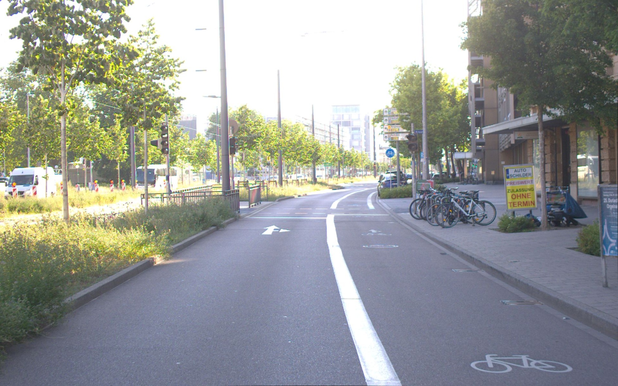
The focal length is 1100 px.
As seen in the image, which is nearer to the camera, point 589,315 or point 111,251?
point 589,315

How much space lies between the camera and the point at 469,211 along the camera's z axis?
30.6 m

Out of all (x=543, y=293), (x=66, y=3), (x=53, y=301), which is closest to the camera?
(x=53, y=301)

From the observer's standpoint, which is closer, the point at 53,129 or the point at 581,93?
the point at 581,93

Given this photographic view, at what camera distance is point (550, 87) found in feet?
88.4

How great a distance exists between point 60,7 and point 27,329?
10.2 metres

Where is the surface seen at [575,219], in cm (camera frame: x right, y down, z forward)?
(659, 75, 2711)

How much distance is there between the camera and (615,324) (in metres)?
10.8

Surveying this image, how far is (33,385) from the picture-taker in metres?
8.00

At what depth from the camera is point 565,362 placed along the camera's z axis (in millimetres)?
9278

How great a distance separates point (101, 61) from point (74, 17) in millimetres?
873

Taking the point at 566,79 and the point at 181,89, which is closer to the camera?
the point at 566,79

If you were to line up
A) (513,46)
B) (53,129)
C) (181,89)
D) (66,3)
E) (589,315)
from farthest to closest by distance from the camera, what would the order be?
(53,129) → (181,89) → (513,46) → (66,3) → (589,315)

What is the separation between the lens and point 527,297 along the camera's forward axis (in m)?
14.5

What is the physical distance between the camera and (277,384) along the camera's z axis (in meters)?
8.23

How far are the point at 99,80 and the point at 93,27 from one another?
2.99 ft

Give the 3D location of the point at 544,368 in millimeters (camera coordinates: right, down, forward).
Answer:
(1928, 1447, 8944)

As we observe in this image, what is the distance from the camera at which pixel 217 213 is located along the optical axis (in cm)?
2909

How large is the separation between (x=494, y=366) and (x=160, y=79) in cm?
2117

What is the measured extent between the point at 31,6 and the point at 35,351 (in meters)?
11.0

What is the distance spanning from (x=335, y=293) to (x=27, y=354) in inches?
237

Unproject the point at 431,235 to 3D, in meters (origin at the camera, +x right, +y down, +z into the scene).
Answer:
(3.13, 1.17, 27.64)

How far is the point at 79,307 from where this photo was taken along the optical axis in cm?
1079
